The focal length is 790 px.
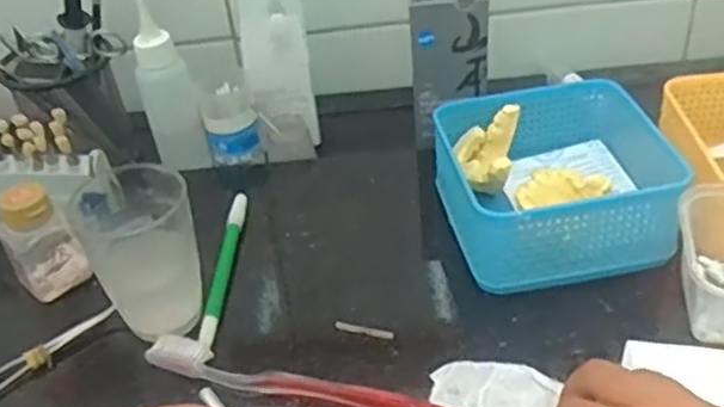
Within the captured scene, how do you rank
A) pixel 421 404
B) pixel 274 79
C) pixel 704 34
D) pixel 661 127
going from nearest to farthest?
pixel 421 404 < pixel 661 127 < pixel 274 79 < pixel 704 34

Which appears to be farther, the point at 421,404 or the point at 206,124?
the point at 206,124

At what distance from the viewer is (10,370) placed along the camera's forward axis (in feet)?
1.509

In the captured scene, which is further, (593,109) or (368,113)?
(368,113)

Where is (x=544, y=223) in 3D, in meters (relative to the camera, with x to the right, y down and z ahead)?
(0.105, 0.012, 0.459)

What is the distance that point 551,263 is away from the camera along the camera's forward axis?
18.75 inches

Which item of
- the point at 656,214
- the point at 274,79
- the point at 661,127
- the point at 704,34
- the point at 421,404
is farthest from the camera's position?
the point at 704,34

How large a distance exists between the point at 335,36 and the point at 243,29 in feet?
0.364

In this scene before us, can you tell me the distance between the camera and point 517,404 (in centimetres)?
42.3

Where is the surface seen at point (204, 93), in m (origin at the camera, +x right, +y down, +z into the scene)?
(-0.121, -0.084, 0.609)

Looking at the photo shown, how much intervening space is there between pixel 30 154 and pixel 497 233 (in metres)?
0.319

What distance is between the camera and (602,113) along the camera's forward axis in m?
0.568

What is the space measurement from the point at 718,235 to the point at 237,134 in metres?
0.347

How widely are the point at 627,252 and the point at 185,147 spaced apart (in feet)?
1.103

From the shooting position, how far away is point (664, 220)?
473 mm

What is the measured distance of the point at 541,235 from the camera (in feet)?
1.520

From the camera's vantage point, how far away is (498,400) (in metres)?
0.425

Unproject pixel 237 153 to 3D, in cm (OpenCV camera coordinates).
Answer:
(-9.8, -3.9, 62.3)

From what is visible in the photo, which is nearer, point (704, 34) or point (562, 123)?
point (562, 123)

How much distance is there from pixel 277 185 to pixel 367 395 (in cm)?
25.2

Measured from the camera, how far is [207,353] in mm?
463

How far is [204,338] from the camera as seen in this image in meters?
0.474

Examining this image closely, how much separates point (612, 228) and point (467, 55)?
17.5cm
